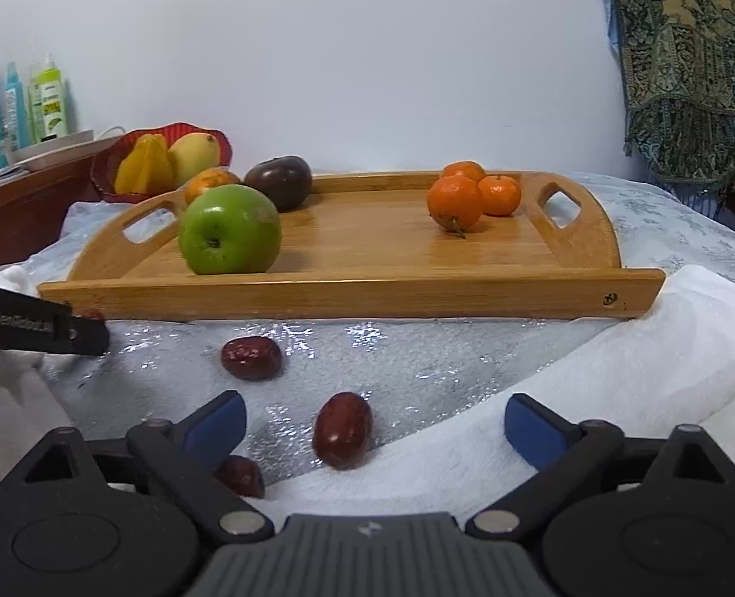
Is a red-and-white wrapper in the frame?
no

In this photo, does the green apple lie less than 41cm from the point the shot was taken from?
yes

At which pixel can you see a dark round fruit, and how far away, in cm?
(279, 182), 37.3cm

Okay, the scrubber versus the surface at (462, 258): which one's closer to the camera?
not in the image

Depth reading at the cloth-covered table at (698, 230)?
32.6cm

